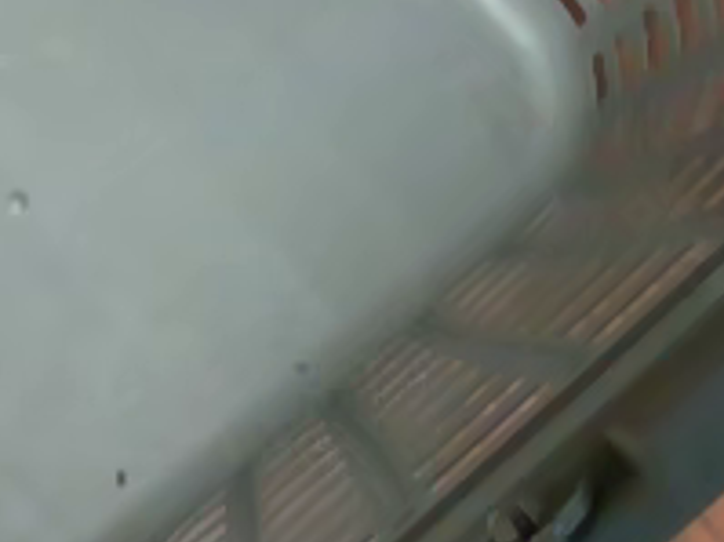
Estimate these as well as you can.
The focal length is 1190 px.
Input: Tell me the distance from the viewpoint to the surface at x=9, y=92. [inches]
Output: That's 16.3 inches.
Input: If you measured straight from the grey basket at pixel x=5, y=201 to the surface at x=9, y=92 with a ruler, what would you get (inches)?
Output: 1.5 inches or so.
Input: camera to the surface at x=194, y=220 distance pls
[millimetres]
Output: It's about 415 millimetres away.
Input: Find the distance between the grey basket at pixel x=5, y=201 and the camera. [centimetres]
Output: It's 41.2 centimetres away.
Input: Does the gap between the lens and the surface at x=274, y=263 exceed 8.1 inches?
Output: Yes.
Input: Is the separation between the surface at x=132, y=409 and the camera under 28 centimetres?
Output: No.
